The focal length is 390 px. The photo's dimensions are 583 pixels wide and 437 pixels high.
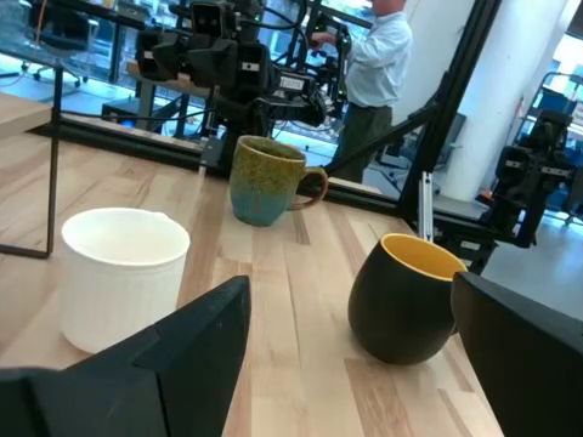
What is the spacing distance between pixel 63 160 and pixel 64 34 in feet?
11.183

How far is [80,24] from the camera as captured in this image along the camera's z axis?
130.38 inches

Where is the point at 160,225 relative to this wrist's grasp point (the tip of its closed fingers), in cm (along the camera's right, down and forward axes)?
(-12.4, -1.5, 22.2)

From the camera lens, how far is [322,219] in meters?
0.698

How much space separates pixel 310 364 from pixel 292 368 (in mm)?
20

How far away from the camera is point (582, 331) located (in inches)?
2.61

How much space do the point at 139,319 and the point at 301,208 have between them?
0.446 meters

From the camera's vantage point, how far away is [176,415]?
64mm

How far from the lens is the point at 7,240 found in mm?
403

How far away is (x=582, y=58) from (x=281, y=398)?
17.079 feet

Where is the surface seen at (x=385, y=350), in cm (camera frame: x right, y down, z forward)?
(9.0, 12.5, 36.7)

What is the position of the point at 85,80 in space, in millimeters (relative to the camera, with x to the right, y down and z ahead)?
(-1765, -1185, 3471)

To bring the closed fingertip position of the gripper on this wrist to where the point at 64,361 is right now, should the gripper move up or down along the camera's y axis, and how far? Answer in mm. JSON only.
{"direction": "down", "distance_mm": 84}

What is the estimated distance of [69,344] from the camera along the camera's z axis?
0.308 meters

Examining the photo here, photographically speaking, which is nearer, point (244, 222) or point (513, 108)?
point (244, 222)

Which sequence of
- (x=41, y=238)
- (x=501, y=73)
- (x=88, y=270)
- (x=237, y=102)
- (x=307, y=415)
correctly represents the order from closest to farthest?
(x=88, y=270) < (x=307, y=415) < (x=41, y=238) < (x=237, y=102) < (x=501, y=73)

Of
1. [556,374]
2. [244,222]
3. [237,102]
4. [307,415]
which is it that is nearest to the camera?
[556,374]

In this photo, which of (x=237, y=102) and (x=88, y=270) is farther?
(x=237, y=102)

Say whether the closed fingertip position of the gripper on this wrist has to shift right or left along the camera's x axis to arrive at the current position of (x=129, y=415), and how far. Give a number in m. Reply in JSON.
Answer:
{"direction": "left", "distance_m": 0.037}

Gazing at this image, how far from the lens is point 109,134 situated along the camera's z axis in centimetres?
75.6

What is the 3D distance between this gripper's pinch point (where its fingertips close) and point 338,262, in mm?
453

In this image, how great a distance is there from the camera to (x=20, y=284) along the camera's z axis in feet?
1.156

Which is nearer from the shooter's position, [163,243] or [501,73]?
[163,243]

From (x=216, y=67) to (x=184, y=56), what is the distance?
5.4 cm

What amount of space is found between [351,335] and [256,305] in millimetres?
104

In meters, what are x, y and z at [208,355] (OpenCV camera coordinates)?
(-0.016, 0.026, 0.076)

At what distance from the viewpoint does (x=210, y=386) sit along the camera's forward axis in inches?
3.05
